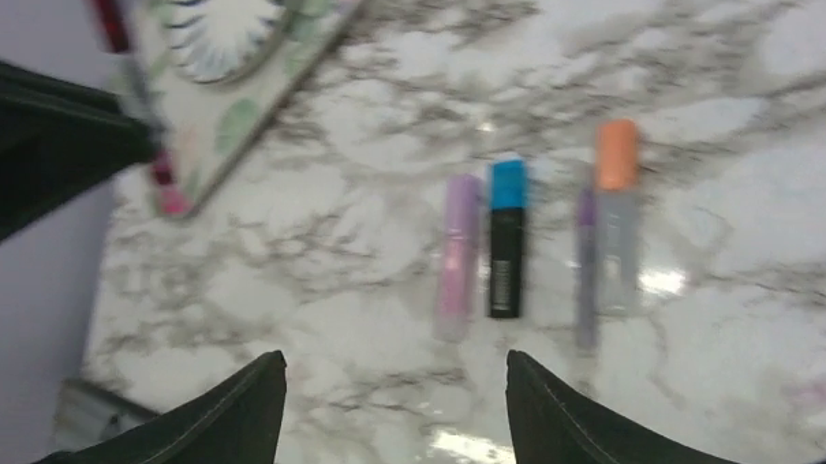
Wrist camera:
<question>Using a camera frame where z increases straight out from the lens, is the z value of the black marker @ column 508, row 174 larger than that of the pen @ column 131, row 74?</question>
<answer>yes</answer>
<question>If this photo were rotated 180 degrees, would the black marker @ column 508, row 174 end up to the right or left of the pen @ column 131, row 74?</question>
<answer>left</answer>
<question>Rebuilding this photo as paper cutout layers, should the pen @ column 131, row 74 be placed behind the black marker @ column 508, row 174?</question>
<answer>no</answer>
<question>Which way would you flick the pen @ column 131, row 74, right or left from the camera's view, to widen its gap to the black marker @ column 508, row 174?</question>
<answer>left</answer>
